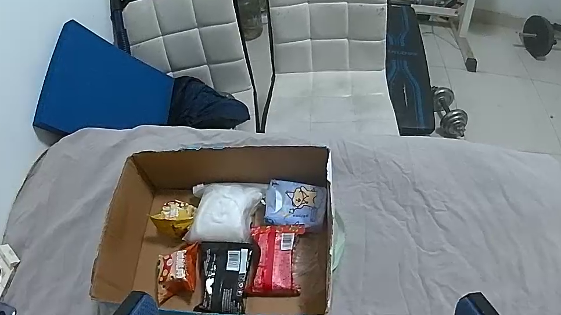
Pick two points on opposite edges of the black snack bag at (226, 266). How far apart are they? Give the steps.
True size: about 10.8 cm
Edges: (223, 313), (229, 242)
Apparent size = sqrt((229 - 223)^2 + (313 - 242)^2) = 71 px
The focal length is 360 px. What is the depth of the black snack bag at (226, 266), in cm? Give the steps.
Distance = focal length * true size / apparent size = 360 * 10.8 / 71 = 54.8 cm
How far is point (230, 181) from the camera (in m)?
0.607
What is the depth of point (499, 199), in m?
0.584
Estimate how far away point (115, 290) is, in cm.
48.9
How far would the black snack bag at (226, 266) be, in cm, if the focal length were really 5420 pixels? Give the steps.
Distance = focal length * true size / apparent size = 5420 * 10.8 / 71 = 824.5 cm
